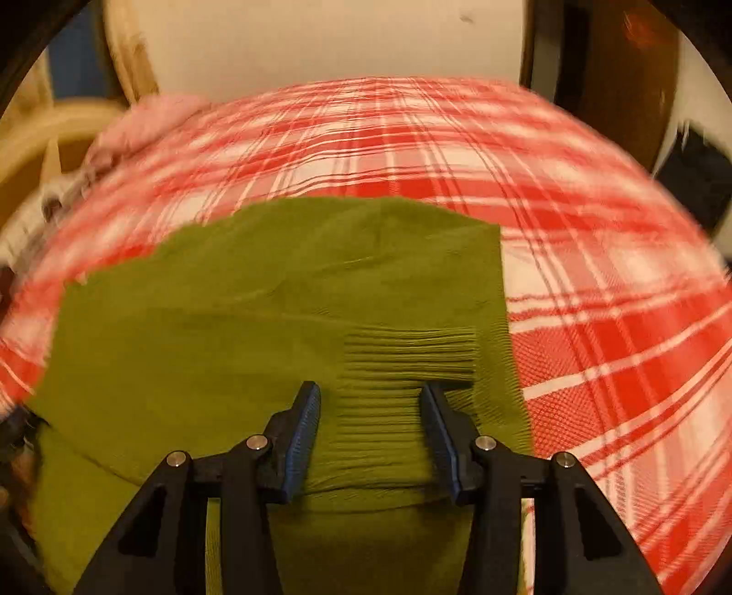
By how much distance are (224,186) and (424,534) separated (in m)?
0.362

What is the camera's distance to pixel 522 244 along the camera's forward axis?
188mm

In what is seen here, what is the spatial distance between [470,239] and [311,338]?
0.113 m

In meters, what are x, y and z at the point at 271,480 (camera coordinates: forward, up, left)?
(0.065, -0.046, 0.027)

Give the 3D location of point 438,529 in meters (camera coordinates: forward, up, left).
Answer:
(0.087, -0.087, -0.028)

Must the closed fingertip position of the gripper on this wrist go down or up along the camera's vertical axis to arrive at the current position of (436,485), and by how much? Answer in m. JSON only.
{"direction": "down", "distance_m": 0.030}

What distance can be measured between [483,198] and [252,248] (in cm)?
19.6

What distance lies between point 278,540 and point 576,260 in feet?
0.865

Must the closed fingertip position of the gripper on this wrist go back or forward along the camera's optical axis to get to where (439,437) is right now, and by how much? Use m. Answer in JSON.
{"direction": "back", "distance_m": 0.042}

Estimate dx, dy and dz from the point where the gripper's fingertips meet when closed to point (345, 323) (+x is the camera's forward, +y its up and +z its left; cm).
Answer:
(0.7, 3.2, 1.2)

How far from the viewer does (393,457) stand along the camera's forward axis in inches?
3.91

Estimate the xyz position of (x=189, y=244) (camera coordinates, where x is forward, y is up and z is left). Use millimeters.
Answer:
(211, 64, 161)

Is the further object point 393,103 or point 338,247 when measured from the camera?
point 393,103

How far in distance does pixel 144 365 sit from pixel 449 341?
0.606 feet

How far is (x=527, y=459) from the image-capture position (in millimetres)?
70

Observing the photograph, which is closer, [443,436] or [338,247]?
[443,436]

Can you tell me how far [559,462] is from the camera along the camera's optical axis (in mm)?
63

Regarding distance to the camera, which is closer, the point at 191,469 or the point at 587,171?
the point at 191,469

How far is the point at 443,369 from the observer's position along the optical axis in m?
0.117

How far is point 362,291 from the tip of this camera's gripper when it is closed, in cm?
5.3

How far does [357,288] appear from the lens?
152 millimetres

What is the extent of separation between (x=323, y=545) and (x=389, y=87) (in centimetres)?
85.8

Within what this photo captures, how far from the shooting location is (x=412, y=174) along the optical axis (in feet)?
0.794

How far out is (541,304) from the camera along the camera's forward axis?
15.6 cm

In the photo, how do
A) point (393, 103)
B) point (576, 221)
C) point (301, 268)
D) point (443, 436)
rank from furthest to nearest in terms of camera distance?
point (393, 103)
point (576, 221)
point (301, 268)
point (443, 436)

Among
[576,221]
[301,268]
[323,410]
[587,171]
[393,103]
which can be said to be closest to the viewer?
[323,410]

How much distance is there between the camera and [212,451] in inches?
4.21
